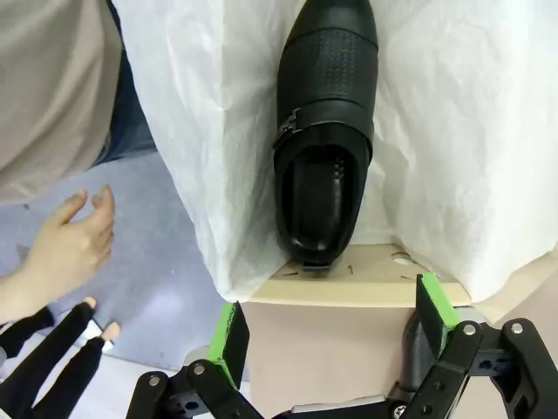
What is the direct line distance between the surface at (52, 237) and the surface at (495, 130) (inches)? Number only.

16.7

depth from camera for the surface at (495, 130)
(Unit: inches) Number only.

7.4

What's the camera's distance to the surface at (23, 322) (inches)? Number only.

60.5

